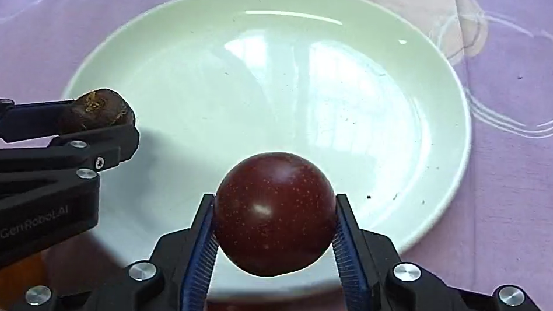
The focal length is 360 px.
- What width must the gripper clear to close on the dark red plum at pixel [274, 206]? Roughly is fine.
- 4 cm
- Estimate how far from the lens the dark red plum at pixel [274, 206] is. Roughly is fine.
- 10 cm
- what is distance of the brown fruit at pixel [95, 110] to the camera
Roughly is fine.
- 16 cm
